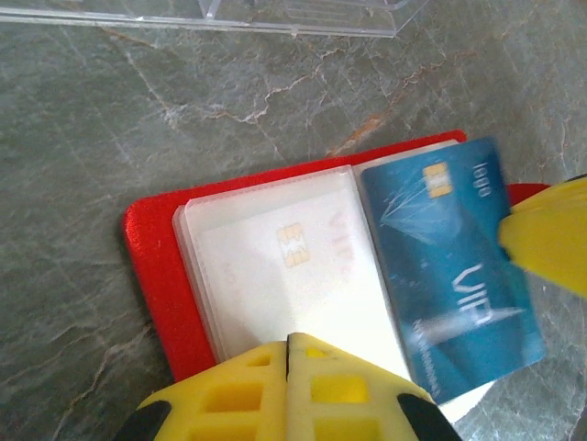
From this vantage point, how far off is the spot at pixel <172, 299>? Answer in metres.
0.086 metres

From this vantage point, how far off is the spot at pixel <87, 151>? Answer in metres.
0.086 metres

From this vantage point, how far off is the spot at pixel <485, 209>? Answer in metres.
0.130 metres

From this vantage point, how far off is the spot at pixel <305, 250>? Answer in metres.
0.105 metres

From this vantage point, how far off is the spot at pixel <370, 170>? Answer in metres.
0.121 metres

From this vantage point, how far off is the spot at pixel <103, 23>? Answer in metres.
0.093 metres

